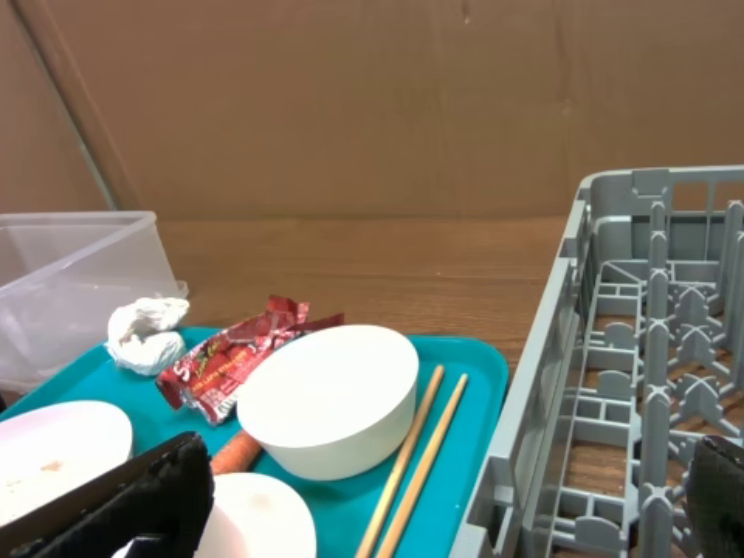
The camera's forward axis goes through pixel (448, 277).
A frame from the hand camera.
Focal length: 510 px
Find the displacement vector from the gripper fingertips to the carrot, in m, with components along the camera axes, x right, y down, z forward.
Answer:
(-0.136, 0.080, 0.228)
